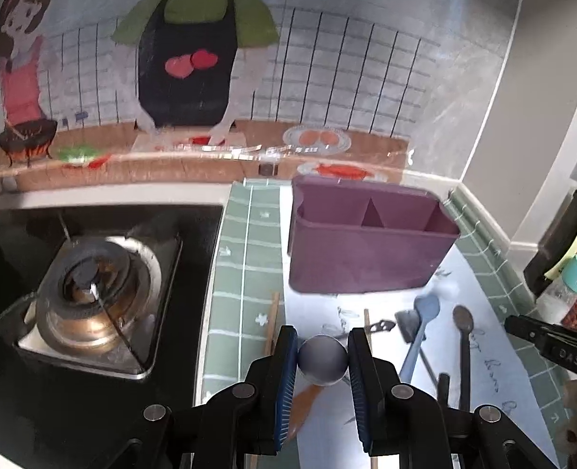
The scene depth at the surface at [412, 317] is 31.8 cm.
The scene depth at the surface at [396, 191] is 33.9 cm.
The scene depth at the surface at [304, 73] is 40.6 cm.
The scene depth at the surface at [561, 312] is 29.7 cm.
